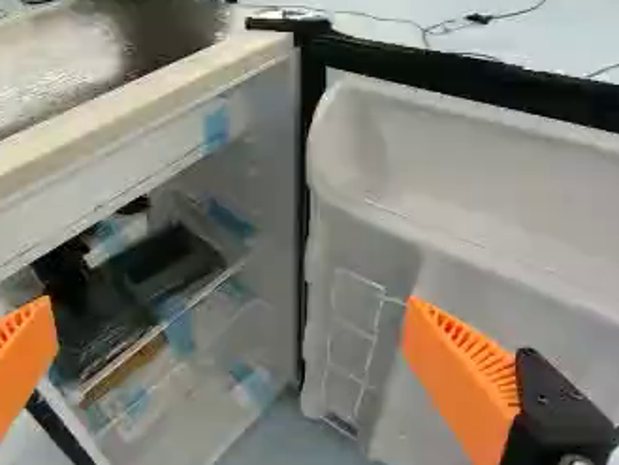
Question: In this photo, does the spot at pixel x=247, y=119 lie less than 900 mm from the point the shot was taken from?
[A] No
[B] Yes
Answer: B

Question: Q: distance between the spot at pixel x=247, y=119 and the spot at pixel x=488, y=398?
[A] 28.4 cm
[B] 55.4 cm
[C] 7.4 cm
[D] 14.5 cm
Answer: B

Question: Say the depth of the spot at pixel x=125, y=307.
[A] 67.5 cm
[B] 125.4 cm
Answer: A

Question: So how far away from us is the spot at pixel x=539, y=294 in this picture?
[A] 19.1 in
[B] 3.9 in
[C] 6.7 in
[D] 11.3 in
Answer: A

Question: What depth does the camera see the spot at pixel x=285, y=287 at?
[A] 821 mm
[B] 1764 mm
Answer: A

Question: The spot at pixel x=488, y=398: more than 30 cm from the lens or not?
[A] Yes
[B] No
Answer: B

